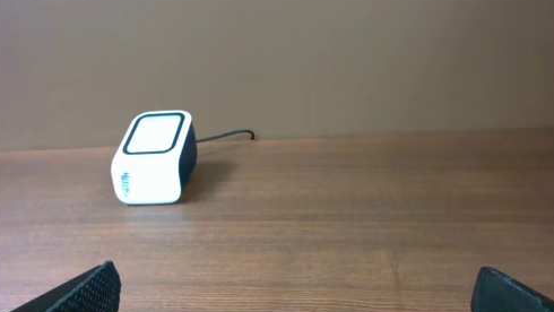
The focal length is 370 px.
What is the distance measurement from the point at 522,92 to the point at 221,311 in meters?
0.547

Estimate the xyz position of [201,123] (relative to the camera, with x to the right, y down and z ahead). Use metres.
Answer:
(-0.129, -0.056, 0.640)

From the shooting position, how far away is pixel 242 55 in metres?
0.578

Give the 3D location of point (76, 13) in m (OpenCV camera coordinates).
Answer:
(-0.310, -0.222, 0.576)

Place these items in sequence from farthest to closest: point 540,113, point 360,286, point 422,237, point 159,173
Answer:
point 540,113 → point 159,173 → point 422,237 → point 360,286

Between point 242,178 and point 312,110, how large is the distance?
173mm

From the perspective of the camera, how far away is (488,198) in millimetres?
424

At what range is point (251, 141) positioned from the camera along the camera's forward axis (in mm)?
634

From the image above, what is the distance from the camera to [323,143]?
1.976 ft

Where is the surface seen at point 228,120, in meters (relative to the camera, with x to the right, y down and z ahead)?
(-0.081, -0.061, 0.632)

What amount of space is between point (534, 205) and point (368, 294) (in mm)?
239

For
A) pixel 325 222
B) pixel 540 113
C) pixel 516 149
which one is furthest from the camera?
pixel 540 113

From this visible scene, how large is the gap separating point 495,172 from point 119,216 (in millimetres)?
492

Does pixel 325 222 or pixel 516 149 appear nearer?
pixel 325 222

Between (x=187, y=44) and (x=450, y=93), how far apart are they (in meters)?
0.424

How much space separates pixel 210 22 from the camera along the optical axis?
0.560 m

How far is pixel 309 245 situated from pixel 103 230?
0.812 feet

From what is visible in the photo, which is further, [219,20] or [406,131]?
[406,131]

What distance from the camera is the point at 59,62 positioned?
2.024 ft

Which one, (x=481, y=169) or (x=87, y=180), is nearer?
(x=481, y=169)

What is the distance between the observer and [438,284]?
1.050 ft

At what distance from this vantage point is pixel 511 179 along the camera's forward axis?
0.453 meters

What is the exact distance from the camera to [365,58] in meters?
0.557
